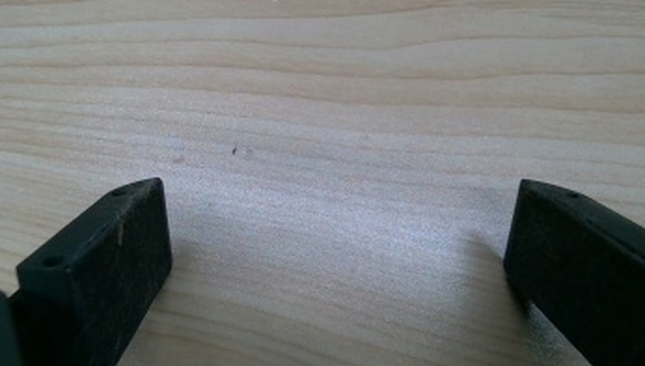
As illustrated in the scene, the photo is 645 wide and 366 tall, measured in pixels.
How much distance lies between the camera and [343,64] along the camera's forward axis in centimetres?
12.9

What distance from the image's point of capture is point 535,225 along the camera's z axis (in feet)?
0.270

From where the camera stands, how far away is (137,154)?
11.1cm

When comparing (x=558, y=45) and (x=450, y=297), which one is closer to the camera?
(x=450, y=297)

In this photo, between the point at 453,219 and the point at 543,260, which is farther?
the point at 453,219

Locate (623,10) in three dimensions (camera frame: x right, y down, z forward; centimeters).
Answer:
(10.4, -6.0, 14.5)

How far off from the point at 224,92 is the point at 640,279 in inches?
4.18

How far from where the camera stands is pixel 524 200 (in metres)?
0.084

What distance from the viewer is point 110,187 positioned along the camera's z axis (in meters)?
0.106

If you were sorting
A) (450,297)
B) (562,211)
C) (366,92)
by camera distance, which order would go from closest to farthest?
(562,211) → (450,297) → (366,92)

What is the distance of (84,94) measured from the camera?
120mm

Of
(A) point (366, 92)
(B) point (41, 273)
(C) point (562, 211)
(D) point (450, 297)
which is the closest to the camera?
(B) point (41, 273)

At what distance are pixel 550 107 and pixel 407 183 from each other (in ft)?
0.173

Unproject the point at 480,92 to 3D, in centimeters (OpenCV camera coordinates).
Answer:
(4.8, -2.8, 12.6)

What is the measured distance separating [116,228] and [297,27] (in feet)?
0.322

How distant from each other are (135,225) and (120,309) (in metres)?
0.014

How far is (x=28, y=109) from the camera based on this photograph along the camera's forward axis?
0.116 m

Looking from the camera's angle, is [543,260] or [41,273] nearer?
[41,273]

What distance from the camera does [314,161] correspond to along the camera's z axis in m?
0.112

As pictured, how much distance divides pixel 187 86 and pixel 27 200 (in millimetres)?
54

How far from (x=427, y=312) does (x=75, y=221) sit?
2.98 inches

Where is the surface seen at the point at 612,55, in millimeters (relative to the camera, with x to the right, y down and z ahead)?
(94, -41, 135)

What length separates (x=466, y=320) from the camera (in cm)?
9.5
